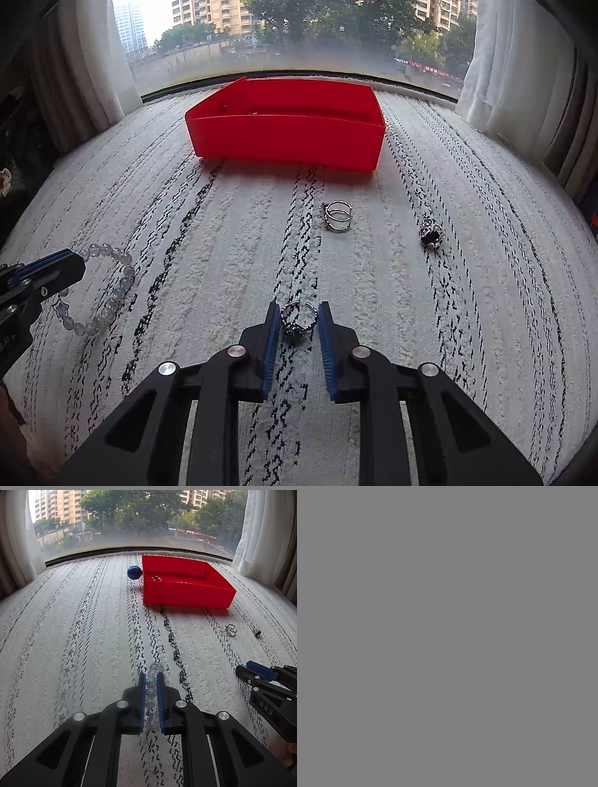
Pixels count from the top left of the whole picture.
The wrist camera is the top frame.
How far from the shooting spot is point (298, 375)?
0.11 meters

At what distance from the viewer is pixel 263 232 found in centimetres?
17.0

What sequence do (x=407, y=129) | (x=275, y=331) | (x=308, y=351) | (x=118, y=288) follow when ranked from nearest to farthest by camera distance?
(x=275, y=331) → (x=308, y=351) → (x=118, y=288) → (x=407, y=129)

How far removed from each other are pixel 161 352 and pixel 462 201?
295mm

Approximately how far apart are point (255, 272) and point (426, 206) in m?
0.16

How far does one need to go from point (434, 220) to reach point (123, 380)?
0.27 meters

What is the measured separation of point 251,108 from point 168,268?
305 mm

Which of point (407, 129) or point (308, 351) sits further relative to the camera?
point (407, 129)

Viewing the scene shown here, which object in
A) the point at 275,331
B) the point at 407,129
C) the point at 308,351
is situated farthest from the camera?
the point at 407,129

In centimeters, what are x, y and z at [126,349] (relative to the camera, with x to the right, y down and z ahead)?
(-11.6, 6.8, 11.2)

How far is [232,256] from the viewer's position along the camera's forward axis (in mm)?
157

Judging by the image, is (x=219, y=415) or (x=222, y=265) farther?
(x=222, y=265)

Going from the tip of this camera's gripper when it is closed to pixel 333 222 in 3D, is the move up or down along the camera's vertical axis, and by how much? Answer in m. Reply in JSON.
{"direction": "up", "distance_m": 0.057}

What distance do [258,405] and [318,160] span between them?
0.21 m

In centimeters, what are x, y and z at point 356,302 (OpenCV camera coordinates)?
(3.7, 3.3, 13.6)

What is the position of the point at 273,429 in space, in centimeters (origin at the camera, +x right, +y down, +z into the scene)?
(-1.2, 9.3, 9.2)

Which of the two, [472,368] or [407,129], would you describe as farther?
[407,129]

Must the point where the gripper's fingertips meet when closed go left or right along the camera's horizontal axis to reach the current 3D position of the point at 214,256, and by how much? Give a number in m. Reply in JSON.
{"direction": "left", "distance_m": 0.060}

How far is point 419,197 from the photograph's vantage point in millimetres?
195

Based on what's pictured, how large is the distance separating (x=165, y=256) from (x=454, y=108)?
2.246 feet

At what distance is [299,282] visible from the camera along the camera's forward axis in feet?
0.47

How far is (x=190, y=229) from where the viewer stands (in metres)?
0.17

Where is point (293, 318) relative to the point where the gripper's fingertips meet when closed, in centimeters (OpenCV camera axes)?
(-0.3, 0.4, 0.2)

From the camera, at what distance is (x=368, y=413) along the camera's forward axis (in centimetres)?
4.8

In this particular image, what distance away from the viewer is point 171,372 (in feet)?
0.21

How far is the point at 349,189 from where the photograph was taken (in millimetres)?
198

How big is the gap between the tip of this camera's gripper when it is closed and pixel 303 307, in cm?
0.6
